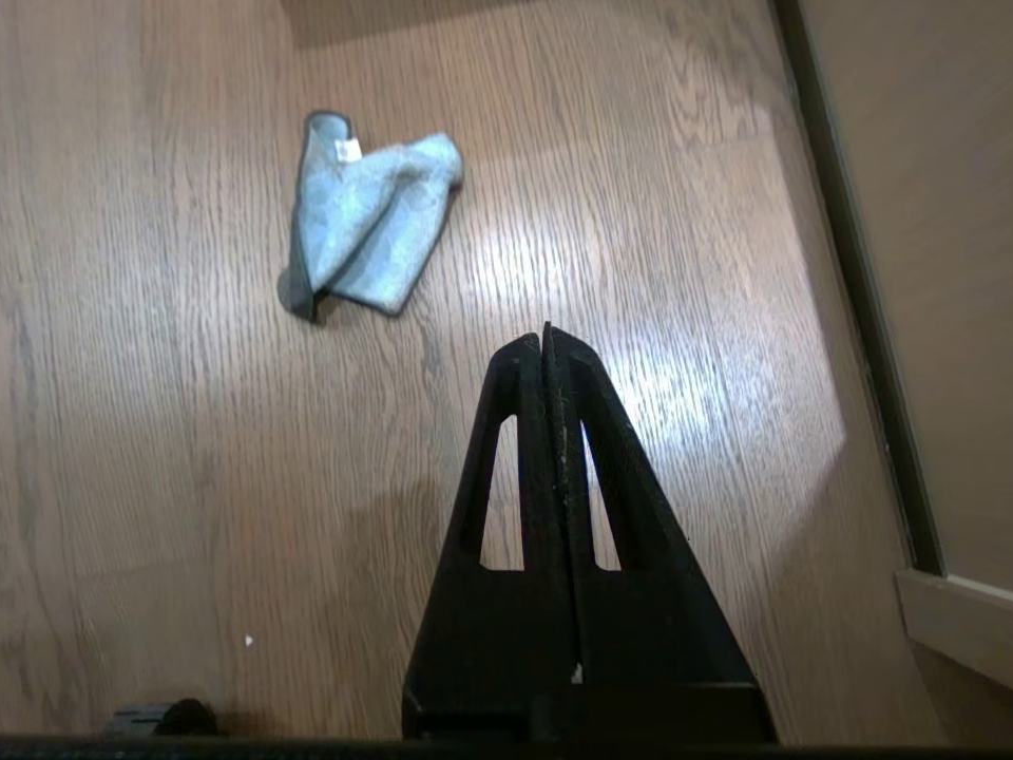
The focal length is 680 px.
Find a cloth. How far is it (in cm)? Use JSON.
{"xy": [370, 207], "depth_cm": 59.7}
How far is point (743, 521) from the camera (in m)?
0.59
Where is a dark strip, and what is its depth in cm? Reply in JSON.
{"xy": [844, 223], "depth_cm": 60.2}
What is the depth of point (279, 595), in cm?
61.5
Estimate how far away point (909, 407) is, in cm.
55.7
